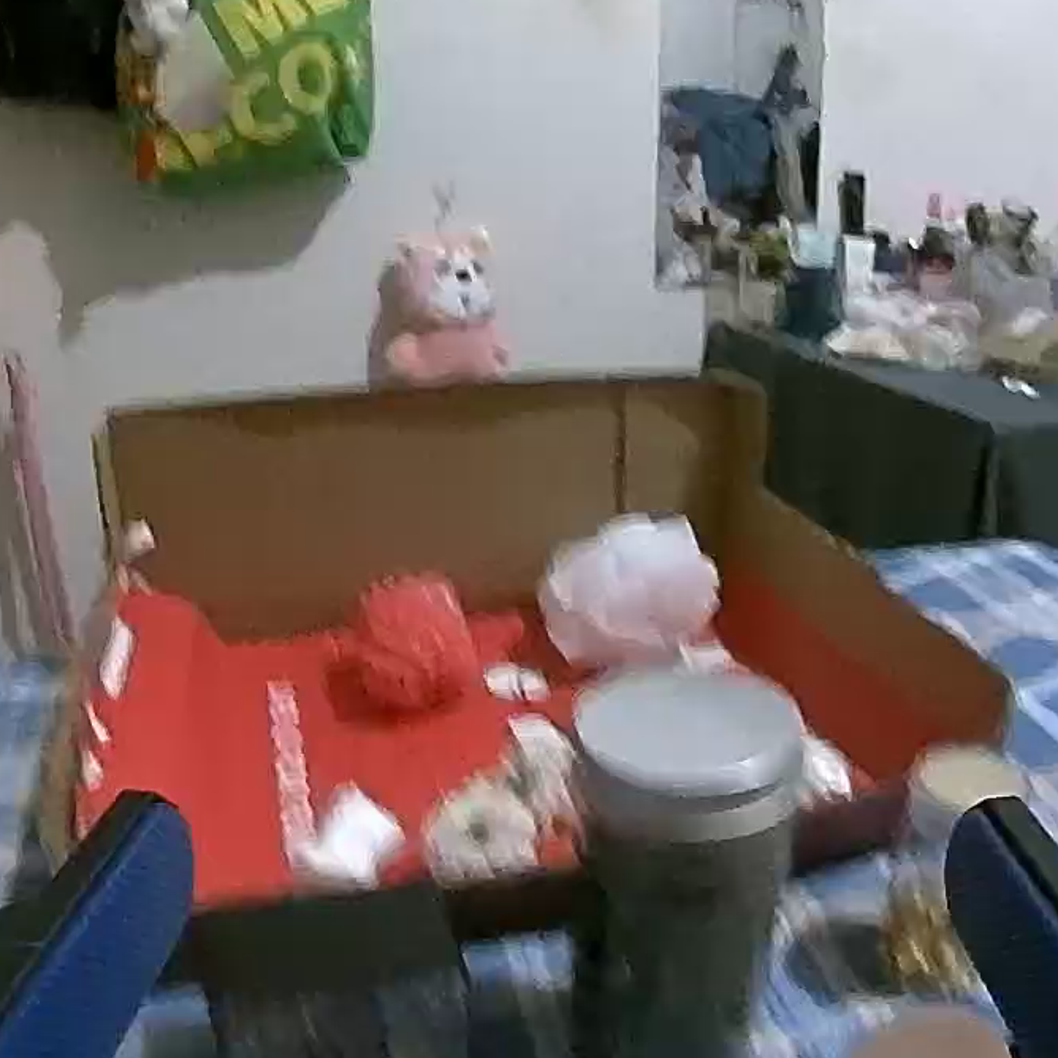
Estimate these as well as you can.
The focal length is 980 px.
Do you know how wide the grey lid at <681, 754> is?
5.2 cm.

Compare the cardboard box at <276, 512> with the grey lid at <681, 754>: which one is closer to the camera?
The grey lid.

How far is the cardboard box at <276, 512> located from the grey lid at <681, 754>?
34.4 cm.

